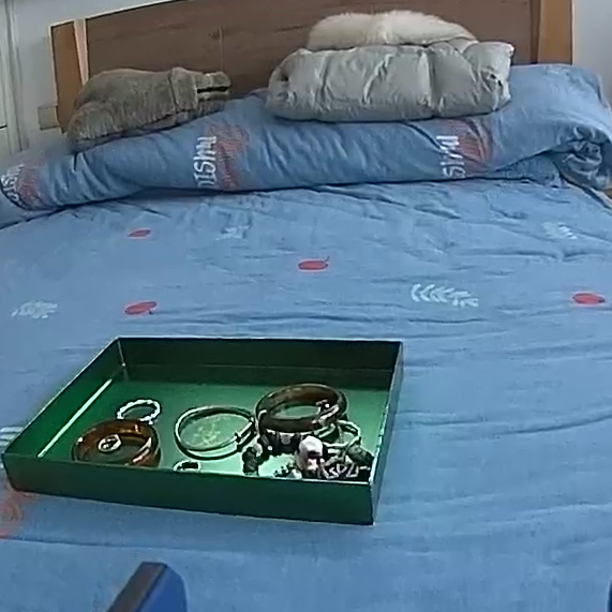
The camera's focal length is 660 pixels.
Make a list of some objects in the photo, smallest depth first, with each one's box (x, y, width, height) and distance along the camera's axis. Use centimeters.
bracelet: [73, 419, 88, 49], 51.3 cm
bracelet: [254, 383, 93, 53], 56.4 cm
green tray: [2, 337, 400, 187], 62.6 cm

